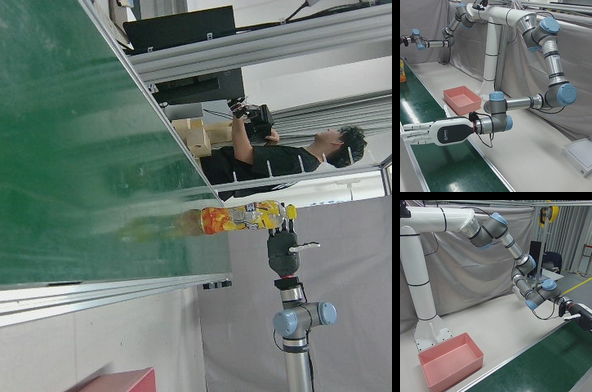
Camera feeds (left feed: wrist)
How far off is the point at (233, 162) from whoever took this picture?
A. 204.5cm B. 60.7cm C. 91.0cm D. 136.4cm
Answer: A
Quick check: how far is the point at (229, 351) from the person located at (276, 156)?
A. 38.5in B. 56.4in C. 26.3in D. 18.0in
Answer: A
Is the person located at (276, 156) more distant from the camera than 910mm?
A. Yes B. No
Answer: A
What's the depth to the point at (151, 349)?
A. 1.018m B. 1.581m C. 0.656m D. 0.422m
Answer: A
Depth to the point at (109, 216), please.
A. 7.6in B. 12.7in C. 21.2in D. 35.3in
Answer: B
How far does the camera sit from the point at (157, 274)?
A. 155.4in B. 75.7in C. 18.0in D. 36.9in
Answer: C
